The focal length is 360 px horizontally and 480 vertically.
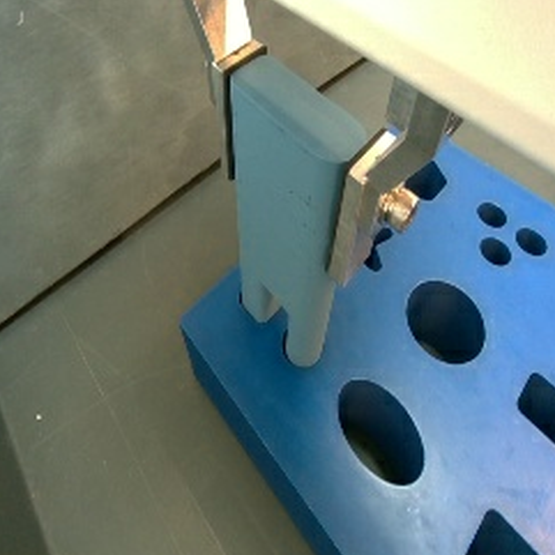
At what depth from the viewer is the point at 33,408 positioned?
242 mm

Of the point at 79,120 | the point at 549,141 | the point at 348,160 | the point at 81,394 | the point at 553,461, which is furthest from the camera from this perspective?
the point at 79,120

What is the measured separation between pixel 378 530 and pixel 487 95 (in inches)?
5.64

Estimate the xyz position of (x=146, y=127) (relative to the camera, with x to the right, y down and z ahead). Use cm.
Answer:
(-11.8, -10.1, 32.0)

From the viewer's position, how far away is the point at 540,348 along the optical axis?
0.202 meters

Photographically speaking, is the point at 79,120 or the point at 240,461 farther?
the point at 79,120

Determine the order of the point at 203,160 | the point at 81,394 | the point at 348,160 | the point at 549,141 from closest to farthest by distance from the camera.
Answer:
the point at 549,141, the point at 348,160, the point at 81,394, the point at 203,160

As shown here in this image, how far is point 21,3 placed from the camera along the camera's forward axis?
267 mm

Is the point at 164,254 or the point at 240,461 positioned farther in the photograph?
the point at 164,254

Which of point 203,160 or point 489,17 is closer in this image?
point 489,17

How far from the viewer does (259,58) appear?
0.456ft

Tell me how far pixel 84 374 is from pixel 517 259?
0.299m

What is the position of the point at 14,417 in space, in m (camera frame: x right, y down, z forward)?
(-0.179, 0.072, 0.238)

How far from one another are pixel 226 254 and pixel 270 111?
18.8cm

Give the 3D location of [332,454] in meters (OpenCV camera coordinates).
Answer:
(0.027, 0.065, 0.176)

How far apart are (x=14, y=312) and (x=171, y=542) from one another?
0.188 m

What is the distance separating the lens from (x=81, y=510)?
210 mm

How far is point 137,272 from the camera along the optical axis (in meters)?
0.299

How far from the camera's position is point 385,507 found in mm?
164

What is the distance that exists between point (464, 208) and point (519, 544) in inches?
6.27

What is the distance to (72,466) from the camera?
0.729 feet

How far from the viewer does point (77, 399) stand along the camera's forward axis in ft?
0.802

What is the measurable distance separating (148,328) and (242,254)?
0.394ft
